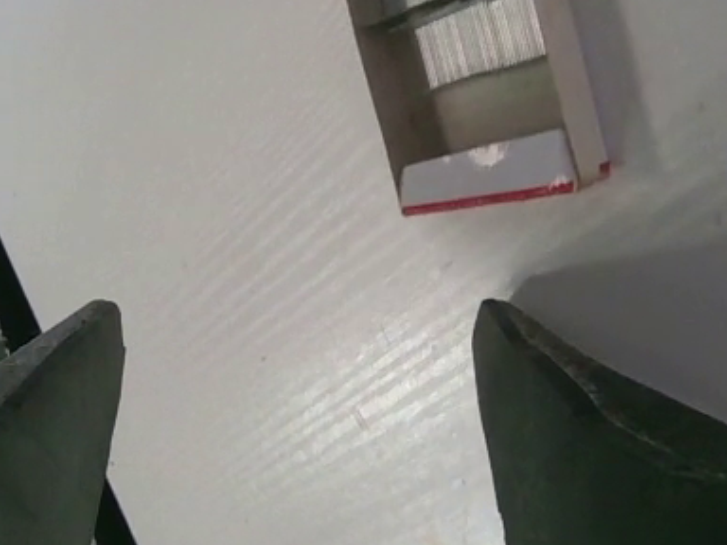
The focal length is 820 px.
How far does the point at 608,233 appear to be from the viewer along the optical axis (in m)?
0.131

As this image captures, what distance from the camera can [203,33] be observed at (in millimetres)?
193

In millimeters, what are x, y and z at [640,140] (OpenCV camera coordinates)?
(41, -20, 123)

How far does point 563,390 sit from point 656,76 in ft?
0.161

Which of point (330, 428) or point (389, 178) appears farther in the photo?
point (330, 428)

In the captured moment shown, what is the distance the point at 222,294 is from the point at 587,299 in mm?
109

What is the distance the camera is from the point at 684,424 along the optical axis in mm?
92

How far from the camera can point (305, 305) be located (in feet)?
0.634

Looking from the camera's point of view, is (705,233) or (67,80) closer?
(705,233)

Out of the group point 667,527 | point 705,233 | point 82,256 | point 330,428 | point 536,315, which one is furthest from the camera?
point 82,256

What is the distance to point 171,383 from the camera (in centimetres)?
25.3

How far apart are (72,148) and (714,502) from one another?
0.234 metres

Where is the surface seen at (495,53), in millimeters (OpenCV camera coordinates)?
(22, -36, 134)

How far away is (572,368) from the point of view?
4.28 inches

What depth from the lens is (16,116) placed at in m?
0.284

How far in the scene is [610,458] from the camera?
3.48 inches

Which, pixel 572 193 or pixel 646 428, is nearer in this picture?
pixel 646 428

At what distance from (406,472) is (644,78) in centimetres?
10.1

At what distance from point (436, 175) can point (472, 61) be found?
20mm

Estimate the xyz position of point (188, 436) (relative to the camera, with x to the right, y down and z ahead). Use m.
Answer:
(-0.055, 0.051, 0.254)

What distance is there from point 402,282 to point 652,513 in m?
0.094

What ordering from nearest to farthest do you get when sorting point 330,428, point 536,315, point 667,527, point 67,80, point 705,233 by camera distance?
1. point 667,527
2. point 705,233
3. point 536,315
4. point 330,428
5. point 67,80

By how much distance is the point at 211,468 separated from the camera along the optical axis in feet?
0.815
